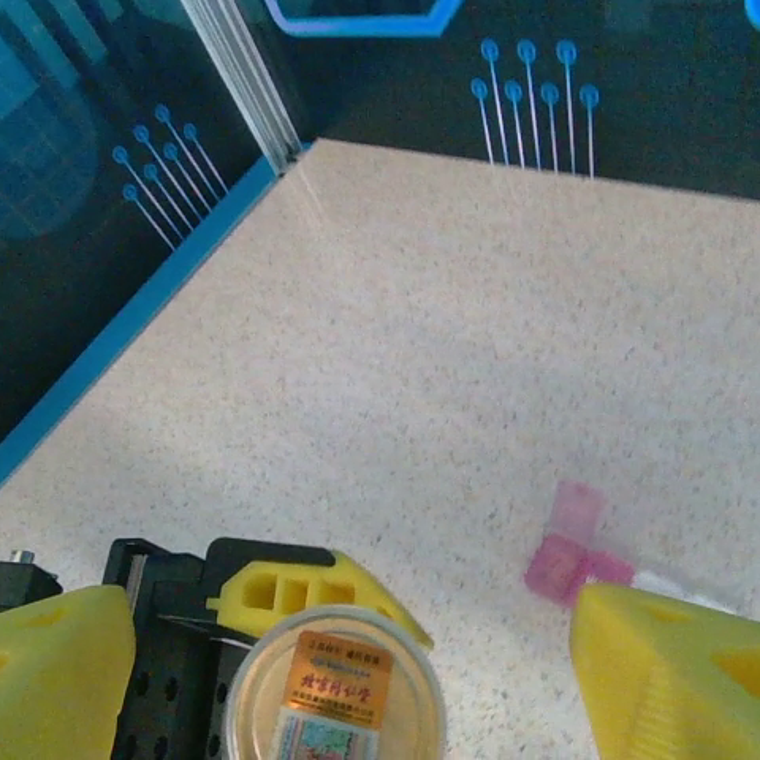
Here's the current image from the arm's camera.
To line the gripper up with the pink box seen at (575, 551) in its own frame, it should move 14.6 cm to the right and 19.4 cm down.
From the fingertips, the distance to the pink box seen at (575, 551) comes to 33.9 cm.
